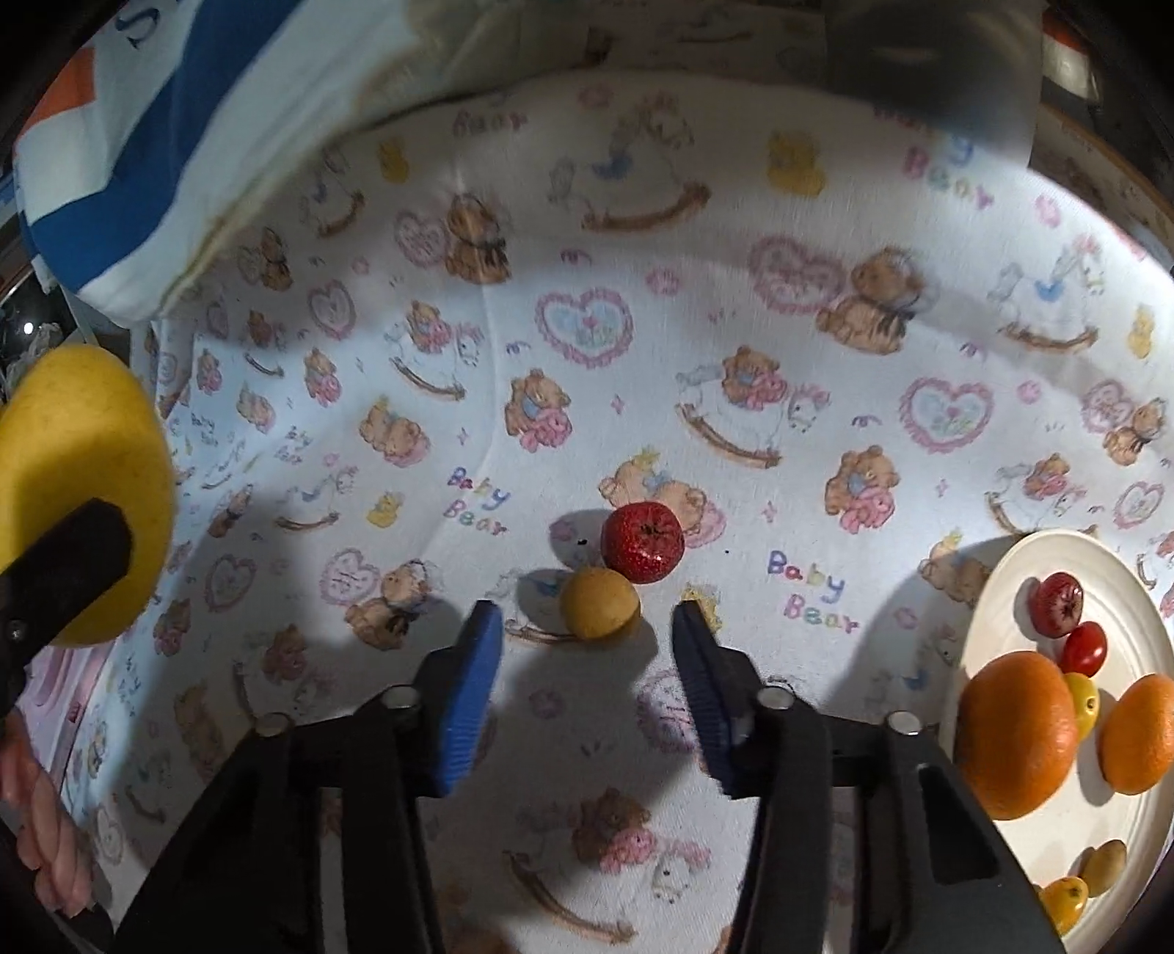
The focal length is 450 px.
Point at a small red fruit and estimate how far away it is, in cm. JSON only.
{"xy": [642, 544], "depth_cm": 13.4}
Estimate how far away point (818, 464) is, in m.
0.149
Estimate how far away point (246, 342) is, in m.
0.209
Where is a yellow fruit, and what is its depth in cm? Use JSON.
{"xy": [601, 604], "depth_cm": 12.4}
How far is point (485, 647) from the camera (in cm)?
9.6
